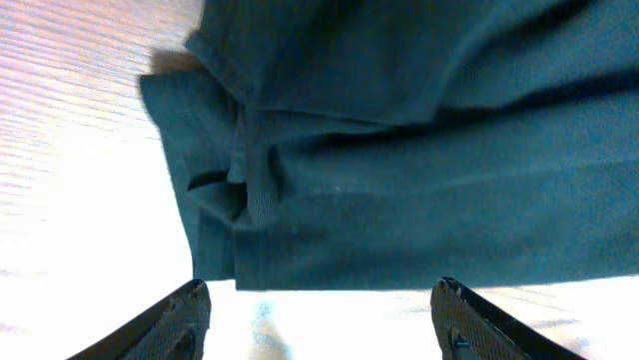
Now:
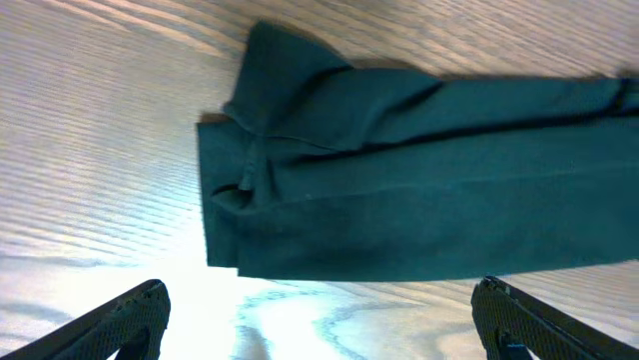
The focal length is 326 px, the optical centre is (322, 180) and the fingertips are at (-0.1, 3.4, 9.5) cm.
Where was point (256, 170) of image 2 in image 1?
[252, 157]
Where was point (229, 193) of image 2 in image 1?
[213, 188]
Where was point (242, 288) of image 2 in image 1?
[244, 302]
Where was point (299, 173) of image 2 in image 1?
[323, 163]
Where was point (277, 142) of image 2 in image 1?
[281, 117]
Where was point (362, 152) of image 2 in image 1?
[435, 128]
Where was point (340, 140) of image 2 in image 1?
[397, 108]
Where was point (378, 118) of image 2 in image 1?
[469, 63]
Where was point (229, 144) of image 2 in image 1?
[203, 112]
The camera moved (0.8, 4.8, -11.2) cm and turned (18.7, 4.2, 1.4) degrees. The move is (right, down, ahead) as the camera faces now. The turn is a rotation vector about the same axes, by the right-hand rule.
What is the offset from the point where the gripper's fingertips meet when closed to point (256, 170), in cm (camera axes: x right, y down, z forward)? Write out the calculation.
In image 1: (252, 157)
Lens distortion: small
Corrected for the turn = (252, 157) rotated by (-18.7, -4.2, -1.4) degrees = (224, 268)
Shift in y = 268 - 170 = 98 px
Pixels from centre = 268 - 180 = 88 px
Depth = (focal length * move down - pixels from centre * move ahead) / shift = (326 * 4.8 - 88 * (-11.2)) / 98 = (1564.8 - (-985.6)) / 98 = 2550.4 / 98 = 26.0 cm
Right of the camera = (x - centre x) * depth / focal length = (256 - 322) * 26.0 / 326 = -5.3 cm
Down from the camera = (y - centre y) * depth / focal length = (170 - 180) * 26.0 / 326 = -0.8 cm
From the fingertips = (right, down, depth) - fingertips = (-5.3, -0.8, 26.0) - (-0.1, 3.4, 9.5) = (-5.2, -4.2, 16.5) cm
Between the fingers? no
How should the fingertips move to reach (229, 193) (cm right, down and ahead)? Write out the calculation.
In image 1: (213, 188)
Lens distortion: small
Corrected for the turn = (213, 188) rotated by (-18.7, -4.2, -1.4) degrees = (179, 305)
Shift in y = 305 - 193 = 112 px
Pixels from centre = 305 - 180 = 125 px
Depth = (focal length * move down - pixels from centre * move ahead) / shift = (326 * 4.8 - 125 * (-11.2)) / 112 = (1564.8 - (-1400)) / 112 = 2964.8 / 112 = 26.5 cm
Right of the camera = (x - centre x) * depth / focal length = (229 - 322) * 26.5 / 326 = -7.6 cm
Down from the camera = (y - centre y) * depth / focal length = (193 - 180) * 26.5 / 326 = 1.1 cm
From the fingertips = (right, down, depth) - fingertips = (-7.6, 1.1, 26.5) - (-0.1, 3.4, 9.5) = (-7.5, -2.3, 17.0) cm
Between the fingers? no
